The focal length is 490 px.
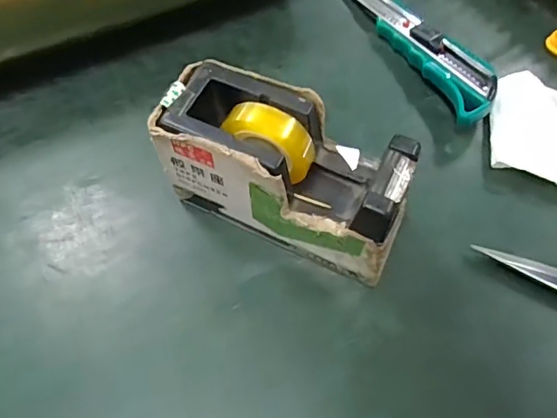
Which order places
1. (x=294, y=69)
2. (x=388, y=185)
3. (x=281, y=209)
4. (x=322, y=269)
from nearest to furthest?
1. (x=388, y=185)
2. (x=281, y=209)
3. (x=322, y=269)
4. (x=294, y=69)

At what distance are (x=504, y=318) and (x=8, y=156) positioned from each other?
0.33 meters

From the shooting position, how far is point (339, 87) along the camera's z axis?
0.36m

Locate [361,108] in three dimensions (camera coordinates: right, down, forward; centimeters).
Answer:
(6.0, -7.3, 35.3)

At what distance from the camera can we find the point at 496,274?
283mm

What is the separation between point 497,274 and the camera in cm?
28.3

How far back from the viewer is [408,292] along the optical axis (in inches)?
11.03

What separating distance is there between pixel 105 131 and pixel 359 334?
218 millimetres

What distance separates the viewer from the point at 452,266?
0.29 m

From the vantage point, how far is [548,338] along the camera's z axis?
269 mm

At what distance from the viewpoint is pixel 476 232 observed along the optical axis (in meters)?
0.30

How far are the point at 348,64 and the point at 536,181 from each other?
0.16 metres

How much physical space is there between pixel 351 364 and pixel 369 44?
241 millimetres

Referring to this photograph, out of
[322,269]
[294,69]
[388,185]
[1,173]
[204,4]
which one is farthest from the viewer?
[204,4]

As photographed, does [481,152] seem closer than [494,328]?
No

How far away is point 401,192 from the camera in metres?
0.23

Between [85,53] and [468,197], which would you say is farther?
[85,53]

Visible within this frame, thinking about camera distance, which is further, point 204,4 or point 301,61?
point 204,4

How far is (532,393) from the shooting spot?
0.25 m

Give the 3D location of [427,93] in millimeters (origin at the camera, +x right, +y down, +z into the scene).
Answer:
(109, -84, 354)

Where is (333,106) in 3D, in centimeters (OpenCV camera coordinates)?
(4.0, -7.5, 35.6)

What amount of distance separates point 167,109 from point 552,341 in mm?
244

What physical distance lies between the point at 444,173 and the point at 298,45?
0.15m
